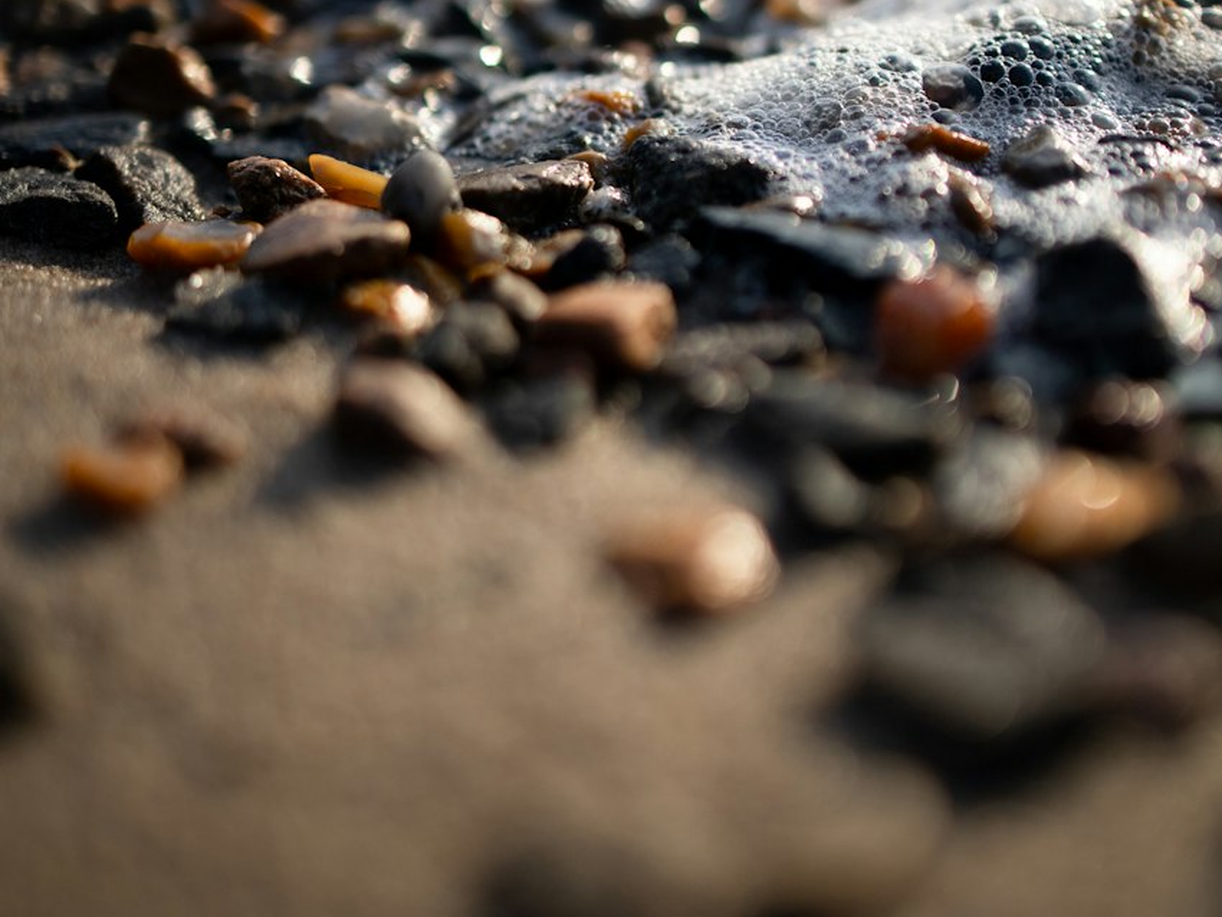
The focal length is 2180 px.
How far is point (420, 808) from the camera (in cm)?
21.7
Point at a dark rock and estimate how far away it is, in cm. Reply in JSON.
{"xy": [984, 651], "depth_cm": 22.6}
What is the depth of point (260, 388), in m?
0.28
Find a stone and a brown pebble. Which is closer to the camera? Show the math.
Stone: at (327, 245), depth ≈ 29.9 cm
Brown pebble: at (697, 561), depth ≈ 23.9 cm
Compare the depths: 23.9 < 29.9
Closer: brown pebble
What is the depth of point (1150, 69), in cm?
35.2
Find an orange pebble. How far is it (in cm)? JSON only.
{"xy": [1091, 508], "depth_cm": 24.4}
